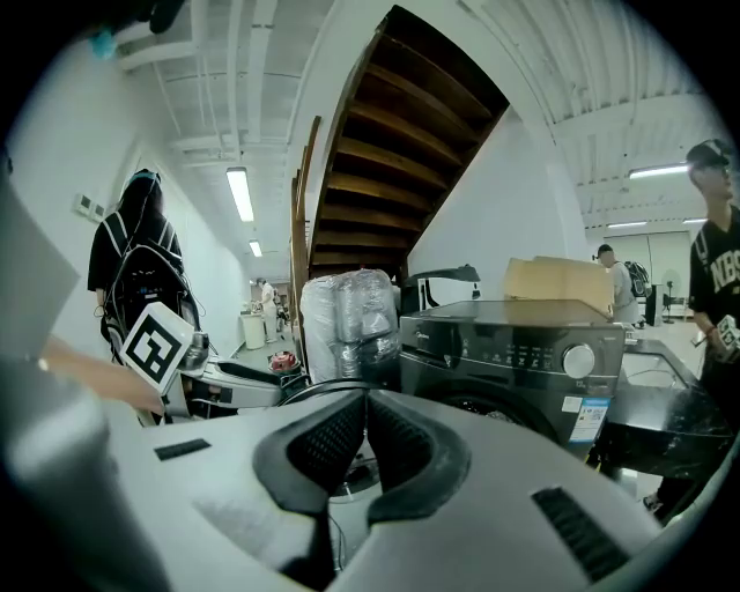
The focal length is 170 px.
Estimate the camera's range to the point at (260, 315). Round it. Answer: about 338 cm
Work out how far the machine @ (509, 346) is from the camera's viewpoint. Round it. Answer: about 31 cm
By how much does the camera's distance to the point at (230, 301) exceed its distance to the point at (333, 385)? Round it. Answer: about 235 cm
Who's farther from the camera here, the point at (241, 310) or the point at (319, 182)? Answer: the point at (241, 310)
